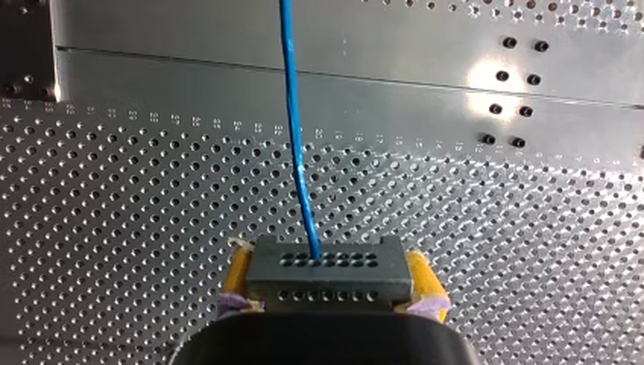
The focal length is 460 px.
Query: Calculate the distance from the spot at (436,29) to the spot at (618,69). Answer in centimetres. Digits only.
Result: 17.8
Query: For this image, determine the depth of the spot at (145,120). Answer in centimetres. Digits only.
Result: 44.3
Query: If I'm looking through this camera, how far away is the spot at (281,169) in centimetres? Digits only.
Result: 45.9
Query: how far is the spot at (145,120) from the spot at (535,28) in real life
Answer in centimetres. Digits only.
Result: 37.5
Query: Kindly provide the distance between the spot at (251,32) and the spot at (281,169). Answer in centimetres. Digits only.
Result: 13.1
